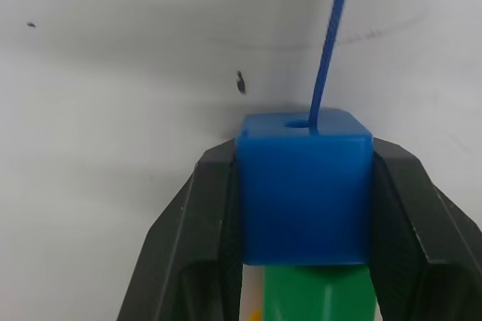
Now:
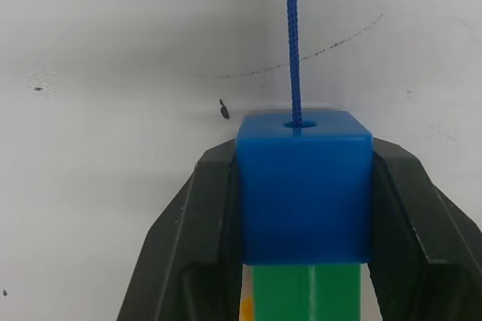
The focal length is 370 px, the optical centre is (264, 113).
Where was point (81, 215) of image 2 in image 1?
[52, 172]
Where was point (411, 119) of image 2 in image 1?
[423, 125]
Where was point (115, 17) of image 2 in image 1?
out of view
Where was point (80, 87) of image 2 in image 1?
[75, 31]
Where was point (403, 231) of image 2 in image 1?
on the gripper
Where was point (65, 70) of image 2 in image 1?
[61, 9]
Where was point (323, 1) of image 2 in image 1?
out of view
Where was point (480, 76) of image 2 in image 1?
out of view
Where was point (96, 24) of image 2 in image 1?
out of view
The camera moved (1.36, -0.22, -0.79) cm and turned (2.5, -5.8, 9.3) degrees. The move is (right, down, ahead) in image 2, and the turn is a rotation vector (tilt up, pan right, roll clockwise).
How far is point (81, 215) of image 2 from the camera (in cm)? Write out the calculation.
Same point in image 1: (52, 172)
Lens distortion: small
With the camera's turn undone = (52, 172) rotated by (-2.5, 5.8, -9.3) degrees = (110, 215)
Parallax in x = 110 - 81 = 29 px
Pixels from centre = 110 - 264 = -154 px
Depth = (focal length * move right - pixels from centre * move ahead) / parallax = (370 * 1.36 - (-154) * (-0.79)) / 29 = (503.2 - 121.66) / 29 = 381.54 / 29 = 13.2 cm
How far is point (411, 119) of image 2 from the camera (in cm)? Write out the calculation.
Same point in image 1: (423, 125)
Lens distortion: small
With the camera's turn undone = (423, 125) rotated by (-2.5, 5.8, -9.3) degrees = (471, 112)
Parallax in x = 471 - 411 = 60 px
Pixels from centre = 471 - 264 = 207 px
Depth = (focal length * move right - pixels from centre * move ahead) / parallax = (370 * 1.36 - 207 * (-0.79)) / 60 = (503.2 - (-163.53)) / 60 = 666.73 / 60 = 11.1 cm
